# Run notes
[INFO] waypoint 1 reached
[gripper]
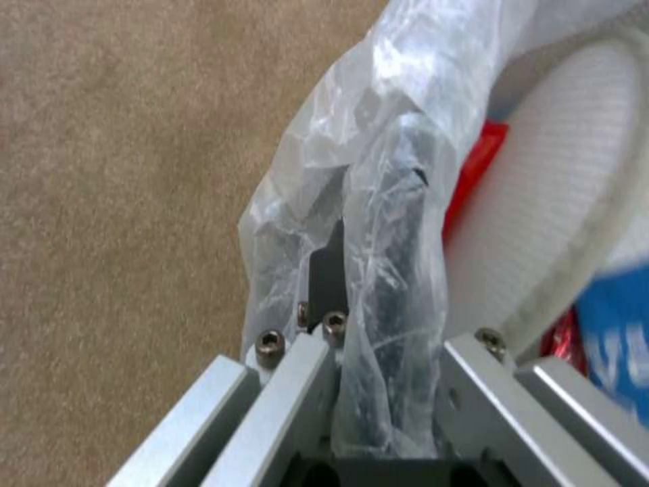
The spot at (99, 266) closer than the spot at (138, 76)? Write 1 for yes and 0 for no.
1

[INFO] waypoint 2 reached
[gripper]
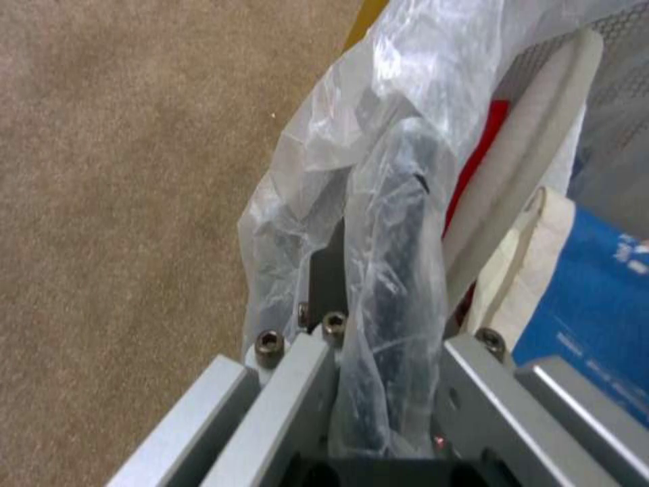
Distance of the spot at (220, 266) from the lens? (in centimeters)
about 41.5 centimetres

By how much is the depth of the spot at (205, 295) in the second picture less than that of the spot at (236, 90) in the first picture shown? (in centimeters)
12.2 centimetres

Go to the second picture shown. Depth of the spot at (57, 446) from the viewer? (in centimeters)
about 30.6 centimetres

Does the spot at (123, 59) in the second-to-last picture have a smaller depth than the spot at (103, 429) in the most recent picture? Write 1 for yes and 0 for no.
0

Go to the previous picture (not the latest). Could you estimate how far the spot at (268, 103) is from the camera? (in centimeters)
about 53.6 centimetres

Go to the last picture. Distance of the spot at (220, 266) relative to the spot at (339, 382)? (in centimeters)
about 34.6 centimetres

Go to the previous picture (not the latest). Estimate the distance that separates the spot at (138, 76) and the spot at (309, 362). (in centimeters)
about 50.4 centimetres

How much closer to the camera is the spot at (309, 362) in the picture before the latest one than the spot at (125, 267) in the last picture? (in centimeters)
29.1 centimetres

